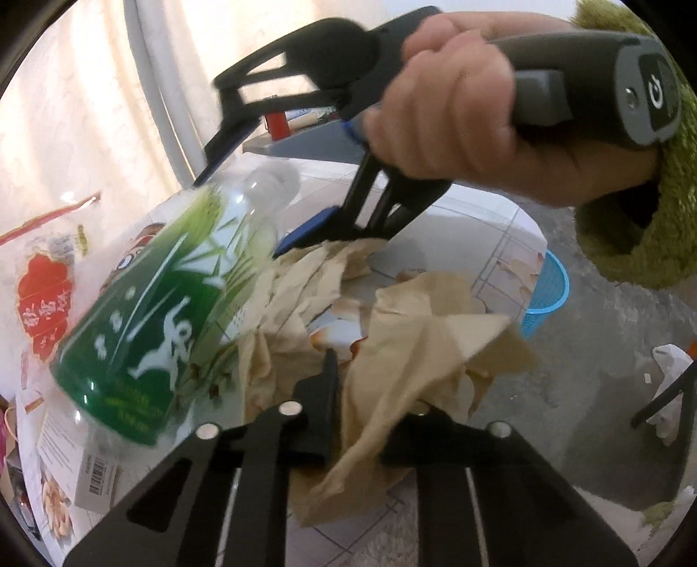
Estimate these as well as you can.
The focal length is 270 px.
Distance between point x=320, y=99 and point x=328, y=151 please
A) 94.6 cm
B) 179.8 cm
A) 94.6 cm
Distance between point x=283, y=417 and point x=312, y=416 please
Measure in centimeters.
1.0 cm
Distance between point x=143, y=207 and point x=162, y=138 please
A) 26.8 cm
B) 39.7 cm
A) 26.8 cm
depth of point x=283, y=417
A) 15.0 cm
B) 7.4 cm
C) 30.4 cm
B) 7.4 cm
